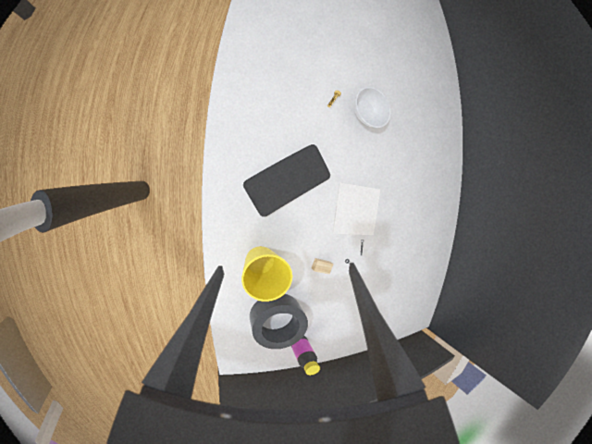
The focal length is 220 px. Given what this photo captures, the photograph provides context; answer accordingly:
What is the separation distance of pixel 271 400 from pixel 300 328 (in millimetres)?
232

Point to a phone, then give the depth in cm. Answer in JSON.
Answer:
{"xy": [287, 179], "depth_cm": 38.2}

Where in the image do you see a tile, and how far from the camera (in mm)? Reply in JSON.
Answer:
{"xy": [355, 210], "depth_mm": 438}

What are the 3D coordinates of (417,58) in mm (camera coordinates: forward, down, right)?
(422, -450, 336)

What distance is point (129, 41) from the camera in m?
0.63

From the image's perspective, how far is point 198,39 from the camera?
29.55 inches

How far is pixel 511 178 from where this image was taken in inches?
14.74

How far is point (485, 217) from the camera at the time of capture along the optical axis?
465 millimetres

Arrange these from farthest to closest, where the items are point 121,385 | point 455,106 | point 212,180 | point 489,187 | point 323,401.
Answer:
point 121,385 > point 455,106 > point 489,187 > point 323,401 > point 212,180

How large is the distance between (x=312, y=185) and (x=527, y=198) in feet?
1.83

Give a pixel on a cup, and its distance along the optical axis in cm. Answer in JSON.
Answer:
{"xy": [265, 275], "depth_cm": 40.0}

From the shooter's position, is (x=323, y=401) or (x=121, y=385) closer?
(x=323, y=401)

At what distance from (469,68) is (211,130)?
783 mm

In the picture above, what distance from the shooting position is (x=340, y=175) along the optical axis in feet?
1.37

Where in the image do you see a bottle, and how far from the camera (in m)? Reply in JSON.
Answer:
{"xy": [305, 356], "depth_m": 0.399}

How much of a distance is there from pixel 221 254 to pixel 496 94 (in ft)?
2.71

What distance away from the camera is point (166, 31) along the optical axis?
682 millimetres

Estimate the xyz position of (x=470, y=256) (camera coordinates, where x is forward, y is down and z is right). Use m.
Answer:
(0.511, 0.105, 0.526)

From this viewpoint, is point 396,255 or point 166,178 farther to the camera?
point 166,178

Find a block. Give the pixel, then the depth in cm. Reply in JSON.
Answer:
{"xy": [322, 265], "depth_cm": 42.7}

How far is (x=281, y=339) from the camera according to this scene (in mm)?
411

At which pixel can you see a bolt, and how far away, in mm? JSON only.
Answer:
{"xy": [334, 97], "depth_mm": 374}

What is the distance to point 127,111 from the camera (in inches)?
28.84
